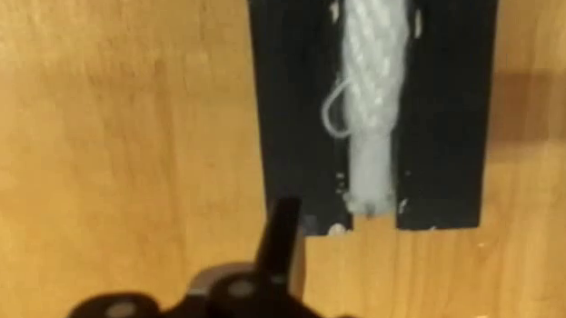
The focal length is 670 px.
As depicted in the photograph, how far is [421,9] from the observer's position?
0.554 feet

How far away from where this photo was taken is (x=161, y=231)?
0.287 metres

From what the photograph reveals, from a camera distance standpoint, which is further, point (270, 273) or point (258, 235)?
point (258, 235)

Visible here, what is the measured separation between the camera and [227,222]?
0.925ft

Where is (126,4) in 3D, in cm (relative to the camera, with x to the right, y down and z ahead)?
(-5.5, -5.5, 24.4)

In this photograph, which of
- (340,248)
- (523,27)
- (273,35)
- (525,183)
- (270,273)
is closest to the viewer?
(270,273)

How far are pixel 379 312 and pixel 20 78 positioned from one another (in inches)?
6.91

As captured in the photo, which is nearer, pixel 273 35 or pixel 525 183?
pixel 273 35

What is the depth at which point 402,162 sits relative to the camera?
0.625 feet

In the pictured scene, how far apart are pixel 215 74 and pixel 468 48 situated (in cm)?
10.9

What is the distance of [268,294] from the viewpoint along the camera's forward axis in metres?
0.115

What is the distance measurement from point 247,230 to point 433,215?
10.4 cm

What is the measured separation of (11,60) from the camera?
0.846 feet

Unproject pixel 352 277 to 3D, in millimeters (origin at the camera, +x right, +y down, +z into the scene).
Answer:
(30, 52, 290)

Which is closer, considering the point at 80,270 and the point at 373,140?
the point at 373,140

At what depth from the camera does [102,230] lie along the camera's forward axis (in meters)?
0.289

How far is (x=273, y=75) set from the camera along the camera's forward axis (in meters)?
0.181

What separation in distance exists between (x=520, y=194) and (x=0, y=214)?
0.214 meters

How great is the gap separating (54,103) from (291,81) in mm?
121

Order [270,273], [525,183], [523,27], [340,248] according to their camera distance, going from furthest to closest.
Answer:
[340,248], [525,183], [523,27], [270,273]

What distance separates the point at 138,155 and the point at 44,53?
5.1 centimetres

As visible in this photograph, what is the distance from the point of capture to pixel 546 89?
0.243 metres

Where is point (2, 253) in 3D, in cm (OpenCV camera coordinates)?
(-11.7, 4.0, 29.9)
